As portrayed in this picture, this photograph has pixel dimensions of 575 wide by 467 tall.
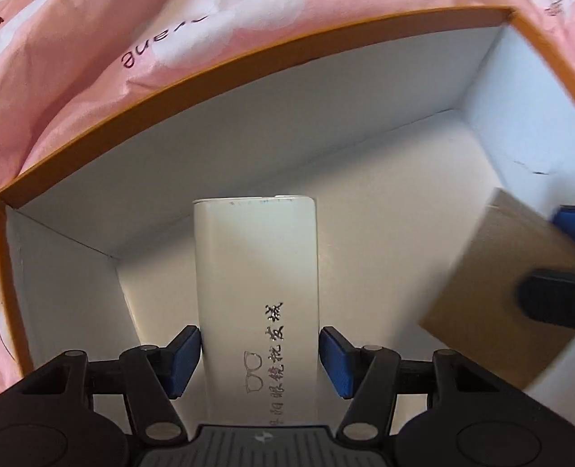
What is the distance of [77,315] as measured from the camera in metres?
0.144

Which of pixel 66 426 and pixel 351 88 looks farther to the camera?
pixel 351 88

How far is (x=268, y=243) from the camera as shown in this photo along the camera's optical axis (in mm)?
131

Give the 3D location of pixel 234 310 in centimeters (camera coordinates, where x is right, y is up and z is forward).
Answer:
(-2.1, -3.1, 13.0)

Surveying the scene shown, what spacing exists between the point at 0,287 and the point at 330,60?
18.1 cm

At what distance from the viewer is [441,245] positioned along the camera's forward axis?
212 mm

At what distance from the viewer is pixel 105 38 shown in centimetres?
22.4

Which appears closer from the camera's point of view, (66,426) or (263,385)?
(66,426)

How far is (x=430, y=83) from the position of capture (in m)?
0.200

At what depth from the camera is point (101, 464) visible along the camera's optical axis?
0.042 m

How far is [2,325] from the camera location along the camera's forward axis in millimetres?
181

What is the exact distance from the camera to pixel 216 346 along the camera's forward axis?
131mm

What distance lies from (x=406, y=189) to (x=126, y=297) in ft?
0.665

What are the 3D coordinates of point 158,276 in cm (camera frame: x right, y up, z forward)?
(-8.3, -2.7, 20.5)

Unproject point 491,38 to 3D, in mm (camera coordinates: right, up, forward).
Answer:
(136, 129, 164)

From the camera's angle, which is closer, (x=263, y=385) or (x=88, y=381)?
(x=88, y=381)

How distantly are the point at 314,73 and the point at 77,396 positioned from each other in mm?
163

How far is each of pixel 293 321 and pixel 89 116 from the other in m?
0.225

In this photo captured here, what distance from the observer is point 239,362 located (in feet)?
0.427

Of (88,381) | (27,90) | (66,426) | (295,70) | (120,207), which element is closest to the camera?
(66,426)

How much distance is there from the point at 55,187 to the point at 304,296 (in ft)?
0.412

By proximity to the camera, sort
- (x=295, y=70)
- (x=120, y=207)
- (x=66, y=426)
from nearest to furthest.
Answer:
(x=66, y=426)
(x=295, y=70)
(x=120, y=207)

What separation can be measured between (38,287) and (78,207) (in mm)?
51
